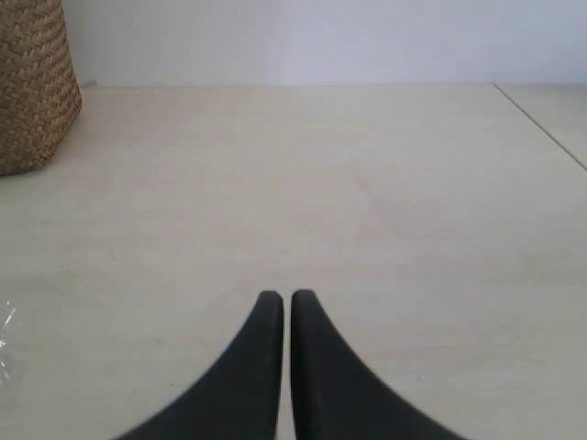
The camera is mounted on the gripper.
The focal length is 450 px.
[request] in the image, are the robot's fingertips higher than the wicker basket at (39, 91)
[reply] no
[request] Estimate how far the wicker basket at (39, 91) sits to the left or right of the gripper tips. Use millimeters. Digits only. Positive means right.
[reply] -241
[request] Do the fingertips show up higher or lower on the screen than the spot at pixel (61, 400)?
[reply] higher
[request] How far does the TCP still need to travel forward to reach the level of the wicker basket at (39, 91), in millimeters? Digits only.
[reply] 356
